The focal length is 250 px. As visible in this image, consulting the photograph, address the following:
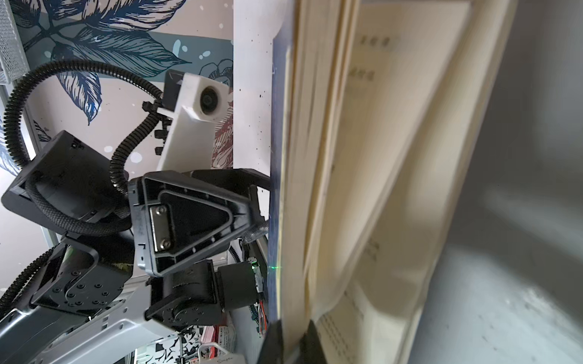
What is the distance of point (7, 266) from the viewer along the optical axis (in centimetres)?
54.2

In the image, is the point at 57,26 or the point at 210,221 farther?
the point at 57,26

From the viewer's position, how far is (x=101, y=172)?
21.9 centimetres

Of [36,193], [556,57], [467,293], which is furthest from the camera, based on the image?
[36,193]

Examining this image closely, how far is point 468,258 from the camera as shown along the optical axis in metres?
0.104

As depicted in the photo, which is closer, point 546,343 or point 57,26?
point 546,343

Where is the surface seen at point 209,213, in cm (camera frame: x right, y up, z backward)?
(-5.4, -1.9, -16.7)

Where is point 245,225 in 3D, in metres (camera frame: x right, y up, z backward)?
(-0.027, -0.024, -0.150)

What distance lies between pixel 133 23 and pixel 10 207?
1.311 ft

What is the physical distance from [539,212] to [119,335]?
1.335ft

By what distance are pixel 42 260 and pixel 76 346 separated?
0.400ft

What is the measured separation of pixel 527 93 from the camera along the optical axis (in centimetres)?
8.0

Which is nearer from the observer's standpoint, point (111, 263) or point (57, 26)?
point (111, 263)

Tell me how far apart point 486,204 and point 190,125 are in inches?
7.43

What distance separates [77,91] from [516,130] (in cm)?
63.3

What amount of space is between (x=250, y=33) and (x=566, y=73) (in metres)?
0.373

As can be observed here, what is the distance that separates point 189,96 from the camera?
19.0 cm

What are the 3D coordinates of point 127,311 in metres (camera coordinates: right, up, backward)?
(-0.209, -0.156, -0.318)

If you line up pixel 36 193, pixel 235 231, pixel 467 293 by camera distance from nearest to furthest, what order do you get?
1. pixel 467 293
2. pixel 235 231
3. pixel 36 193

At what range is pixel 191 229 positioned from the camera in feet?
0.554

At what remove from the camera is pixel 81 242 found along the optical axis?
230 millimetres

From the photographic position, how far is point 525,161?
0.273 ft

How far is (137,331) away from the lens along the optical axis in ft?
1.022
